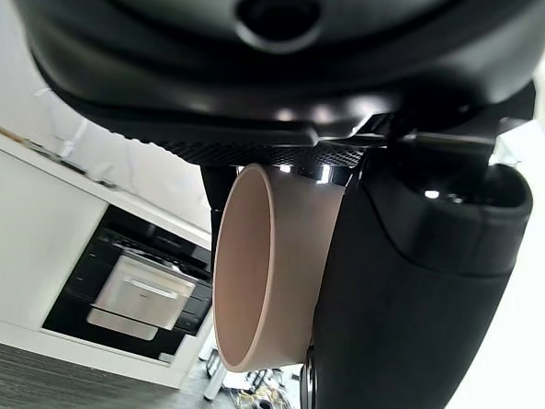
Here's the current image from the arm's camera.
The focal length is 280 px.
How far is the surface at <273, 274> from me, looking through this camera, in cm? From the lens, the surface at <273, 274> is about 9.1 cm away.
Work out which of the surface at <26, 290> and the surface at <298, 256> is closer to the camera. Of the surface at <26, 290> and the surface at <298, 256>, the camera is closer to the surface at <298, 256>.
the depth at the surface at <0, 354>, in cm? From where the picture was taken, the surface at <0, 354> is about 101.8 cm away.
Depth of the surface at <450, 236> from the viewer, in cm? Looking through the camera, the surface at <450, 236> is about 5.8 cm away.
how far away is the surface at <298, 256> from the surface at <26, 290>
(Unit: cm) In the real scene, the surface at <26, 290> and the surface at <298, 256> are separated by 139.9 cm, point to point.
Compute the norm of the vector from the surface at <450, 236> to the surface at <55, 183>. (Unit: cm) The distance from the surface at <450, 236> to the surface at <55, 183> is 134.7 cm.
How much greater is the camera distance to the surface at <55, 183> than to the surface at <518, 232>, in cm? The surface at <55, 183> is farther from the camera than the surface at <518, 232> by 104.6 cm.
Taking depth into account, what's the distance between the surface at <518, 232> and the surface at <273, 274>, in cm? The 3D distance between the surface at <518, 232> and the surface at <273, 274> comes to 6.6 cm.
